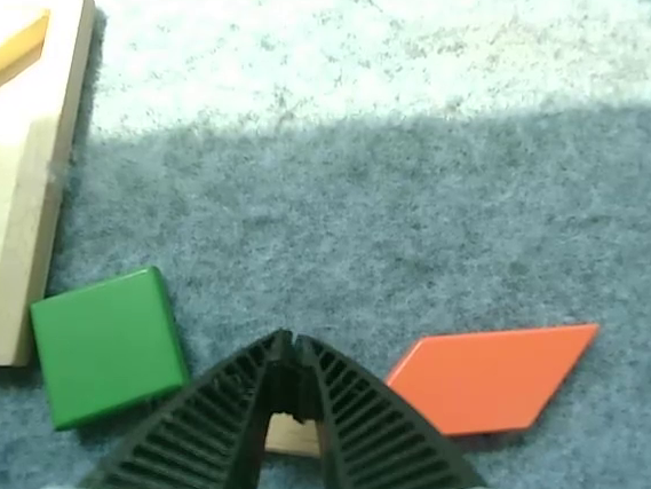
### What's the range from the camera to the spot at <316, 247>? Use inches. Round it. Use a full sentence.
The picture puts the spot at <316, 247> at a depth of 6 inches.

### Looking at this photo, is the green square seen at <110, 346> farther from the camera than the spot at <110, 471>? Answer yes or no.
yes

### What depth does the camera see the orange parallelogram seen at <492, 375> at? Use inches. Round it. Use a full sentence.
The camera sees the orange parallelogram seen at <492, 375> at a depth of 5 inches.

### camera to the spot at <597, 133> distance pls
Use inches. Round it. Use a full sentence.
The range from the camera to the spot at <597, 133> is 6 inches.

